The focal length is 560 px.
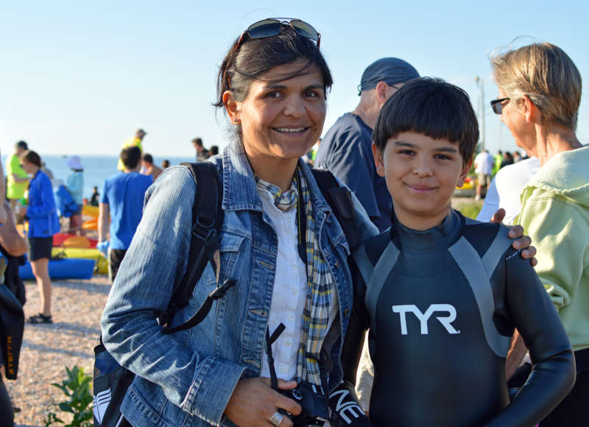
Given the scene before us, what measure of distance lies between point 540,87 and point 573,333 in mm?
1011

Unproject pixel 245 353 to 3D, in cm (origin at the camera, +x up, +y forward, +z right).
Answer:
(-45, 179, -16)

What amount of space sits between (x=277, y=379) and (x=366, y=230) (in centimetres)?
75

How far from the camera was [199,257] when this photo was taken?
1.75 m

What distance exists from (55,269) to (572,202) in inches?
390

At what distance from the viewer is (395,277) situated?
6.23 feet

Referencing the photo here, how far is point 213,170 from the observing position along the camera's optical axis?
6.27ft

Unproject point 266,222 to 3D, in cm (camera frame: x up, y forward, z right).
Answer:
(-3, 190, -10)

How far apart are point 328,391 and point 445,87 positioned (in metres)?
1.15

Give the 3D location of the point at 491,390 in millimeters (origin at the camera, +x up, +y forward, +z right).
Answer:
(-565, 1776, 629)

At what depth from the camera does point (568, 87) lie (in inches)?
90.4

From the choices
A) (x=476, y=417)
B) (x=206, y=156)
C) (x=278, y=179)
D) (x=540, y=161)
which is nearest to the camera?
(x=476, y=417)

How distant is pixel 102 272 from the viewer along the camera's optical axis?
11.3m

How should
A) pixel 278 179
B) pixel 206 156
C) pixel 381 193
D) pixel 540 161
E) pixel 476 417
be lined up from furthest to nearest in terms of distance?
pixel 206 156 → pixel 381 193 → pixel 540 161 → pixel 278 179 → pixel 476 417

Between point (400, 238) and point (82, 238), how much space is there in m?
11.7

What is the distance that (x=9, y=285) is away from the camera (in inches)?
159

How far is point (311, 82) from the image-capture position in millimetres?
1975

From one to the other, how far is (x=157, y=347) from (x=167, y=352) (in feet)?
0.11

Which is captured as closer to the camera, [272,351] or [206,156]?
[272,351]

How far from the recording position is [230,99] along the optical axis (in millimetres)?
2070

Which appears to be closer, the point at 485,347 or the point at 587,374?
the point at 485,347

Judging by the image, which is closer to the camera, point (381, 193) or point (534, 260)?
point (534, 260)

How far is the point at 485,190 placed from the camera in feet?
84.8
